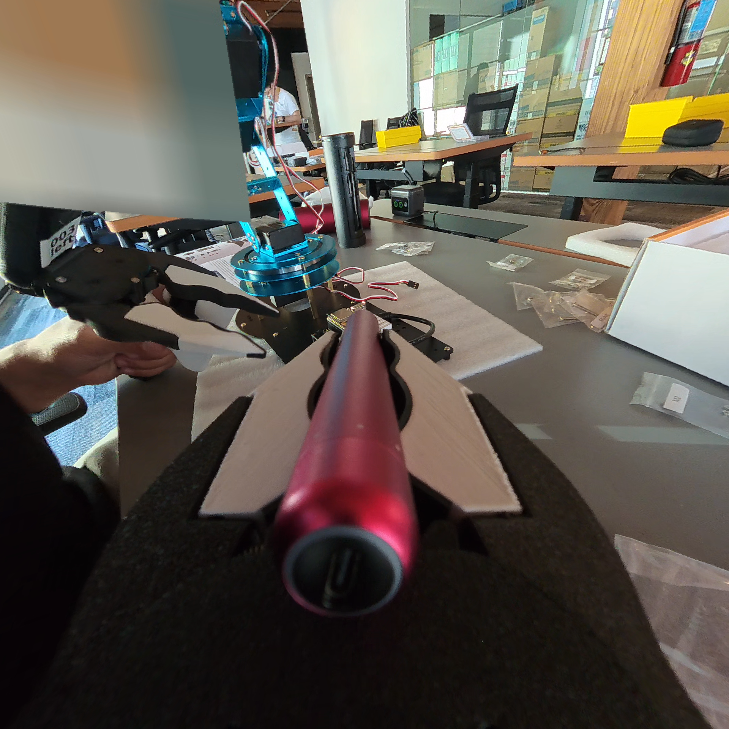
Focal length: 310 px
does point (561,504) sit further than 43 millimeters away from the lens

yes

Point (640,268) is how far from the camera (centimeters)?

25

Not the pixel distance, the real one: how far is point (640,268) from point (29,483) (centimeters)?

48

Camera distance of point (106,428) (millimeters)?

1320

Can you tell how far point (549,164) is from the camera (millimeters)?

1099

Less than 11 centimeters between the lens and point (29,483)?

no

